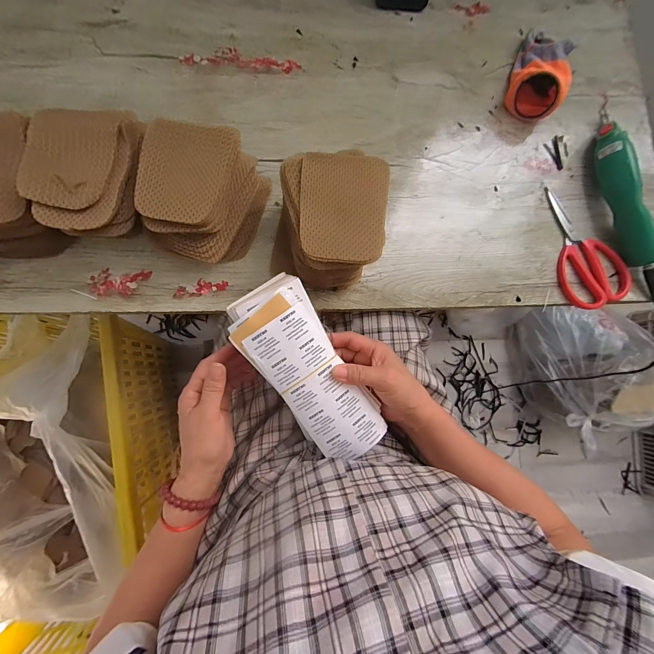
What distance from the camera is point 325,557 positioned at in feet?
0.662

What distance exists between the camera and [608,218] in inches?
17.50

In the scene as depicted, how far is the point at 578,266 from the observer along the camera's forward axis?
17.11 inches

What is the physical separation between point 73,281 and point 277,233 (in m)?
0.261

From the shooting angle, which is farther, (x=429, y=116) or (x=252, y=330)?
(x=429, y=116)

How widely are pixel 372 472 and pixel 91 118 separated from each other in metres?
0.476

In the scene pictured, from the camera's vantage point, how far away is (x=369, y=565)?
198 mm

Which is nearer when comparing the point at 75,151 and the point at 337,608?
the point at 337,608

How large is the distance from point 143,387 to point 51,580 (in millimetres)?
325

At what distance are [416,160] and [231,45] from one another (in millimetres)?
324

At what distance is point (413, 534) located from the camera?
8.66 inches

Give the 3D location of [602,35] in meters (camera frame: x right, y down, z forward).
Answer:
(0.462, -0.490, 0.501)

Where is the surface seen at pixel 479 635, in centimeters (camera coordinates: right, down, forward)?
(8.5, 17.3, 16.7)

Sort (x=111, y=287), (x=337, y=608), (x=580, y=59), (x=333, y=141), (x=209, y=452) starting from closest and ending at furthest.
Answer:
(x=337, y=608)
(x=209, y=452)
(x=111, y=287)
(x=333, y=141)
(x=580, y=59)

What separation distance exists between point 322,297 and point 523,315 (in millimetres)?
774

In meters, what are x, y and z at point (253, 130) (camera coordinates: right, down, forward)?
(-0.103, -0.277, 0.420)

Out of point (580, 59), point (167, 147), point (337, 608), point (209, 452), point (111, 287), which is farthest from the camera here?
point (580, 59)

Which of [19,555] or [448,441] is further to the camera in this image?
[19,555]

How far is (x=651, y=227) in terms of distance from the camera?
40.7cm

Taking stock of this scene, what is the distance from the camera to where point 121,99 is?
415 millimetres

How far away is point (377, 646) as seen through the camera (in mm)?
157

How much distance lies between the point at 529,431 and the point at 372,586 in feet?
3.253

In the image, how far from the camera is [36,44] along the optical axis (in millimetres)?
417
